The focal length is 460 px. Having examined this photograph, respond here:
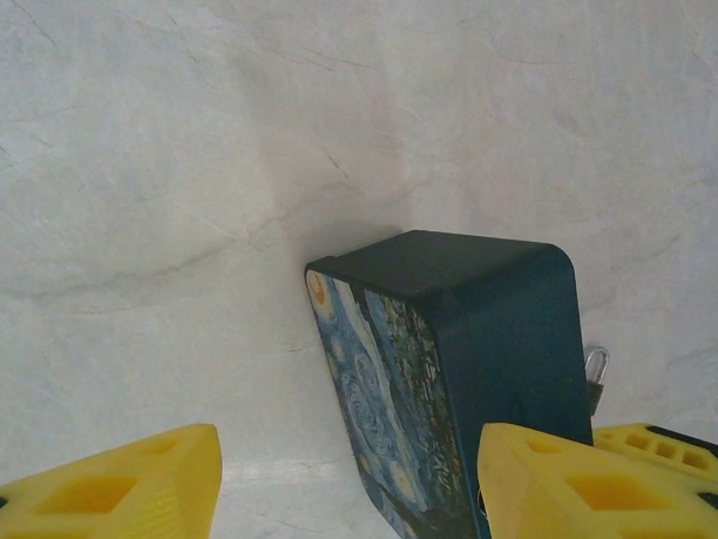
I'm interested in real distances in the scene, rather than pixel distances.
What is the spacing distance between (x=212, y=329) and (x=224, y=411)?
50 mm

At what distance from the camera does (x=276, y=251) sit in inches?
10.46

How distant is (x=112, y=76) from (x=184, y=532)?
8.58 inches

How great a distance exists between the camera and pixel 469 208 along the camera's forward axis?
0.321 m

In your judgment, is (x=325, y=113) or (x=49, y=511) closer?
(x=49, y=511)

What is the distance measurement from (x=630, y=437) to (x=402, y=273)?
0.149 m

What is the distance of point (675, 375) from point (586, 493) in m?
0.485

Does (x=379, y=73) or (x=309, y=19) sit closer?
(x=309, y=19)

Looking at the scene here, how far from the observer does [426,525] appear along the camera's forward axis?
9.01 inches

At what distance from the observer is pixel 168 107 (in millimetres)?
230

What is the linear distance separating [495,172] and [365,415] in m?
0.189

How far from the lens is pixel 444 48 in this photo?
0.294 m

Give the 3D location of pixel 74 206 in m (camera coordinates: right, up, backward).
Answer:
(-0.138, 0.031, -0.218)

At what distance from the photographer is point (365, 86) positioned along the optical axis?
0.901 feet

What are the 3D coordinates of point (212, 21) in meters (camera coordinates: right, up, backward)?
(-0.075, 0.127, -0.234)

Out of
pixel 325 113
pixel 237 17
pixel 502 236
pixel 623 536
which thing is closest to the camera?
pixel 623 536

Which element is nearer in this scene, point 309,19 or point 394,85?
point 309,19

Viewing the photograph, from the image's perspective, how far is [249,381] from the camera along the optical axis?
0.269 metres

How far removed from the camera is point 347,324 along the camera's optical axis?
234 mm

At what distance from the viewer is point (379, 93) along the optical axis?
28.0cm

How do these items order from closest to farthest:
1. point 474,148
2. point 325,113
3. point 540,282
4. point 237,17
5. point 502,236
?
point 540,282, point 237,17, point 325,113, point 474,148, point 502,236

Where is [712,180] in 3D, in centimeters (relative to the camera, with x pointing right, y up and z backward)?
(33.3, 8.4, -43.9)

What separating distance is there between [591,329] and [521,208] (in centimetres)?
13.6
